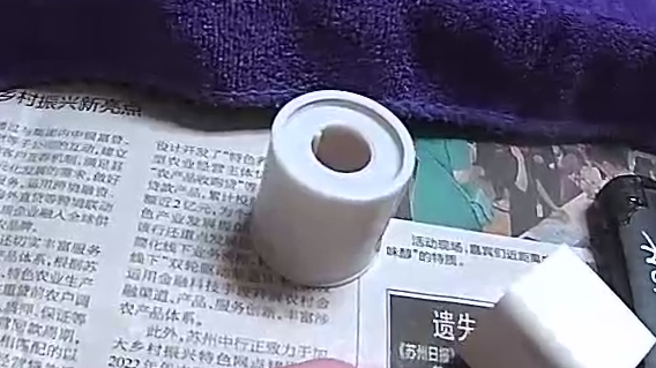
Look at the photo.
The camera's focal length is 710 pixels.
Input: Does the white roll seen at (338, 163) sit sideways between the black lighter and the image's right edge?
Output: no
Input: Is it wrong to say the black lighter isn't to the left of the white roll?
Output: no
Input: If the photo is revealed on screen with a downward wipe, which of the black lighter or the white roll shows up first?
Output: the white roll
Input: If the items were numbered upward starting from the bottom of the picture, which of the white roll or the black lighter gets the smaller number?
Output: the black lighter
